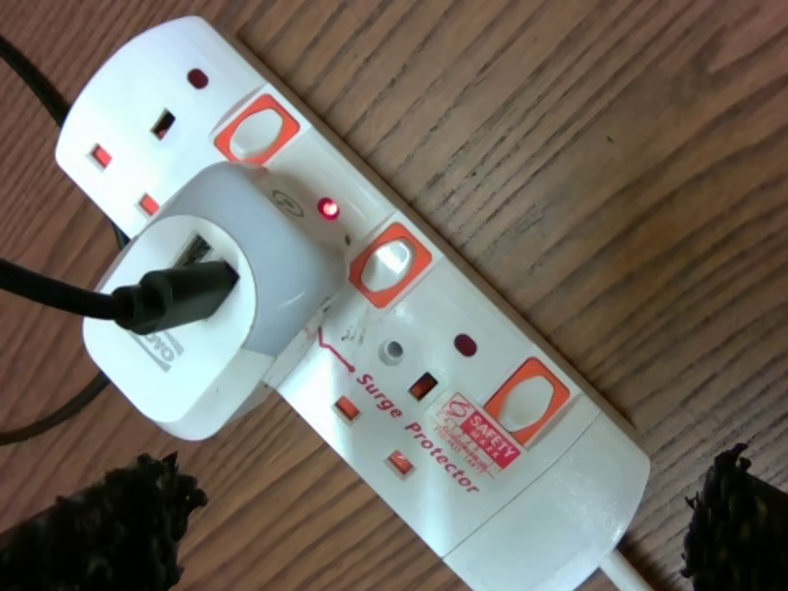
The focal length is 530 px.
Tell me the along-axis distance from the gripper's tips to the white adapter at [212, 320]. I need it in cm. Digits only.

3.8

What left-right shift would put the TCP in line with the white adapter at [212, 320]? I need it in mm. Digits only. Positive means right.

-54

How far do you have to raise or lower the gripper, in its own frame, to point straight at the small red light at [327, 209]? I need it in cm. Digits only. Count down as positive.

-3.0

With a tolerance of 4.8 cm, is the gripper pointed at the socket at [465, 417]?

yes

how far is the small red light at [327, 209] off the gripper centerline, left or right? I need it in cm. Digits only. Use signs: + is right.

-3.3

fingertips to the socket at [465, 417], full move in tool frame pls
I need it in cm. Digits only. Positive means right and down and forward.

[0.6, 2.3, 5.0]

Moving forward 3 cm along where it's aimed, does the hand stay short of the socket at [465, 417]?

yes

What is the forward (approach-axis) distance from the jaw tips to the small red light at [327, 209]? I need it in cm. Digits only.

7.5

